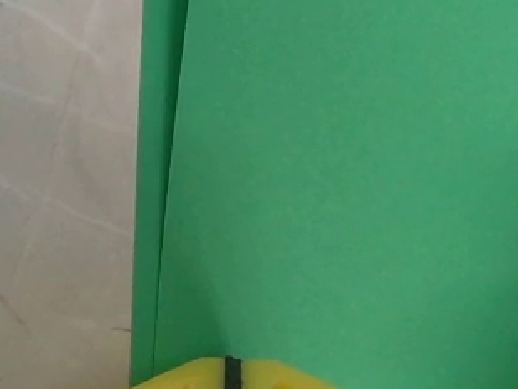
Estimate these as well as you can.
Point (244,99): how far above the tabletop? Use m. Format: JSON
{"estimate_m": 0.000}
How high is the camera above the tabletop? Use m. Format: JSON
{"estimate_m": 0.075}
